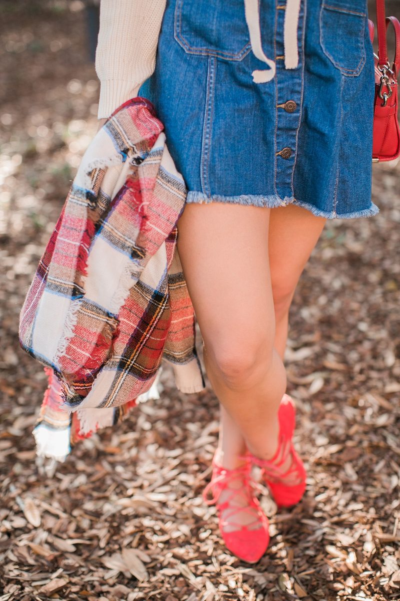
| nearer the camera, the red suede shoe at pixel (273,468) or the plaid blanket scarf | the plaid blanket scarf |
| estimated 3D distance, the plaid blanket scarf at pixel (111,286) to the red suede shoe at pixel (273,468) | 0.60 metres |
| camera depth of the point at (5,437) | 2.00 metres |
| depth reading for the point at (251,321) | 1.36 metres |
